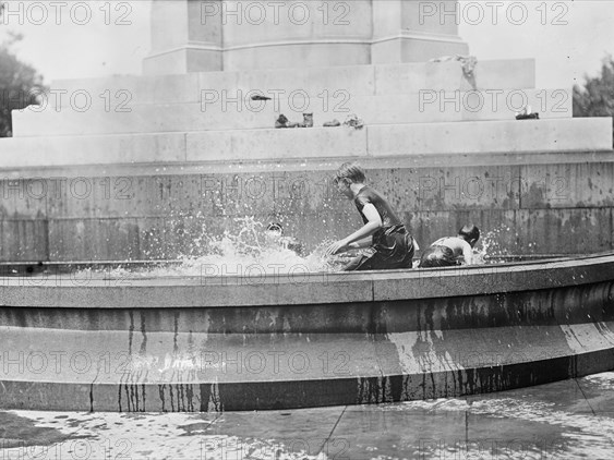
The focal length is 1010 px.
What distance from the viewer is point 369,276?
8.52 metres

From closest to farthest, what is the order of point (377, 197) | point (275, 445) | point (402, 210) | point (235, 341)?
point (275, 445) → point (235, 341) → point (377, 197) → point (402, 210)

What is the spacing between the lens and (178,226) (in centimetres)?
1350

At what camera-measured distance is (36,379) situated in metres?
8.32

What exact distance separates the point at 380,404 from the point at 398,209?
5.37m

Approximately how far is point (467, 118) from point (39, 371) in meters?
8.07

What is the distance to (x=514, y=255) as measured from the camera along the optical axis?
13.2 meters

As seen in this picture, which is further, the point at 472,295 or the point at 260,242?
the point at 260,242

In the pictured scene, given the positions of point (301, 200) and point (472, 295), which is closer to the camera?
point (472, 295)

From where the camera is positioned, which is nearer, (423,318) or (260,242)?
(423,318)

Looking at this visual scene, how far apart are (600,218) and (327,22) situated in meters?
5.16

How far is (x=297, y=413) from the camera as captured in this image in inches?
314

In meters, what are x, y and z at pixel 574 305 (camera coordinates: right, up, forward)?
(2.50, -0.71, 9.42)

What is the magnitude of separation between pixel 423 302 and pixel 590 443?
6.80ft

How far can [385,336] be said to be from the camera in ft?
27.8

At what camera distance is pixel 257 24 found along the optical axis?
614 inches

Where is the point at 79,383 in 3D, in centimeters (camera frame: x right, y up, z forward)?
(-186, -125, 820)

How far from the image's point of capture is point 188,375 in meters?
8.14

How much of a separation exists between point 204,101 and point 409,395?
25.2 feet

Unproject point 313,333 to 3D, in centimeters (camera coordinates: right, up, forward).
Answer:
(5, -86, 841)

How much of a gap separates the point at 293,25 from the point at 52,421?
9.04m

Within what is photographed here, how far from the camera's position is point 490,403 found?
8.12m

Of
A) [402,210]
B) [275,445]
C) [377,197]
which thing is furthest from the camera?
[402,210]
